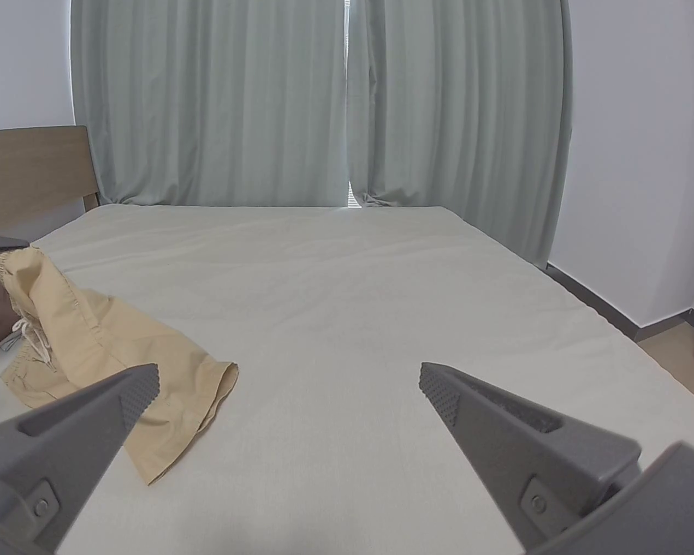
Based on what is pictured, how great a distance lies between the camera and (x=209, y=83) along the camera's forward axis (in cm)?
103.6

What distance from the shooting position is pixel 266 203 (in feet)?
4.622

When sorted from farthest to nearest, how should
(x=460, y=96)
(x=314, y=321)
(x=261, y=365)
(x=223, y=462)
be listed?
(x=460, y=96) → (x=314, y=321) → (x=261, y=365) → (x=223, y=462)

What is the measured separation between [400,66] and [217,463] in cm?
152.5

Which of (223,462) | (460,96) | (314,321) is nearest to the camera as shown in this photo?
(223,462)

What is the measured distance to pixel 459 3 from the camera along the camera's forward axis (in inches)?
39.27

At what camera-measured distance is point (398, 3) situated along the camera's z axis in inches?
37.80

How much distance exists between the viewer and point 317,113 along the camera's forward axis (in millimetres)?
1209

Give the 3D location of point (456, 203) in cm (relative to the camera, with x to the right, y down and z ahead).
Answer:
(62.7, -39.5, 154.3)

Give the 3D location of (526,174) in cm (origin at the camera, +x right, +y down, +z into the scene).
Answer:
(106.2, -54.4, 147.3)

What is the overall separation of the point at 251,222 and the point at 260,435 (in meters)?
0.928

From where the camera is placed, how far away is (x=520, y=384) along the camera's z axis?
1.506 feet

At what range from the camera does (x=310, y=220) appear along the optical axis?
3.916 ft

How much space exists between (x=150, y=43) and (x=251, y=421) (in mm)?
1641

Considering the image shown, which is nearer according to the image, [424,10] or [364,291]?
[364,291]

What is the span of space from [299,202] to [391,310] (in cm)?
97.4

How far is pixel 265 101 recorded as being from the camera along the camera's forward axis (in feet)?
3.744

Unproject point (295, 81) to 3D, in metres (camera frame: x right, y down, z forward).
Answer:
(-0.212, -0.914, 1.116)

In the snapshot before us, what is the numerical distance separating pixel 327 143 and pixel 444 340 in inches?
43.30

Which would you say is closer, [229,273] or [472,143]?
[229,273]

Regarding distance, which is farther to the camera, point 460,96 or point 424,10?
point 460,96

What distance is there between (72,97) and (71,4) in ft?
1.842

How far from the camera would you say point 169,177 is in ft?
3.979
